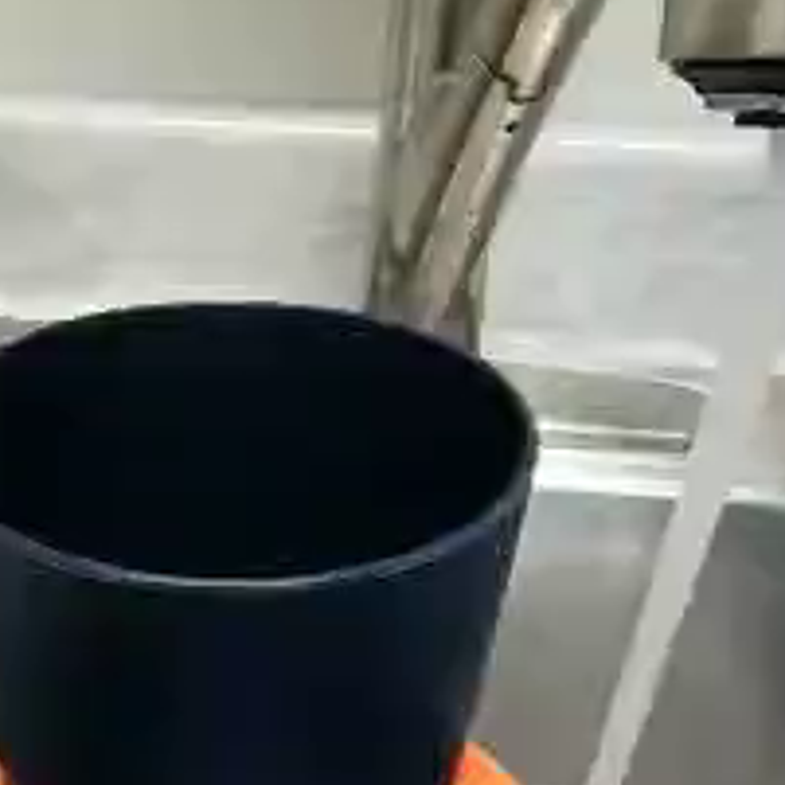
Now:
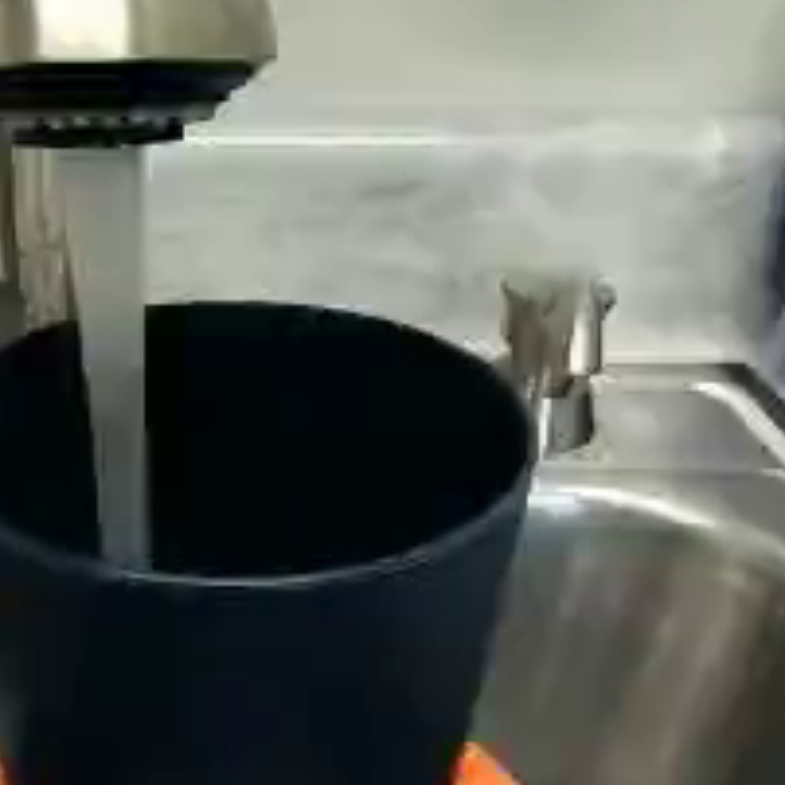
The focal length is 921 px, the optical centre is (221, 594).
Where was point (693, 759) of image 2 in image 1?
out of view
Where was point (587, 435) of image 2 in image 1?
out of view
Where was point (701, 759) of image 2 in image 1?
out of view
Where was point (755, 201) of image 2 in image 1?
out of view
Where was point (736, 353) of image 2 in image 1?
out of view
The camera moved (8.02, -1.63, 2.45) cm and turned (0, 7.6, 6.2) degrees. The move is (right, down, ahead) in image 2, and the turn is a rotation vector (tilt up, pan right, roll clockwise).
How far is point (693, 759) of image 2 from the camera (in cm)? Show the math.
In image 1: out of view, so can't triangulate
Depth ≈ 32.3 cm
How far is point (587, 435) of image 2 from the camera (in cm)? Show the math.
In image 1: out of view, so can't triangulate
Depth ≈ 34.8 cm
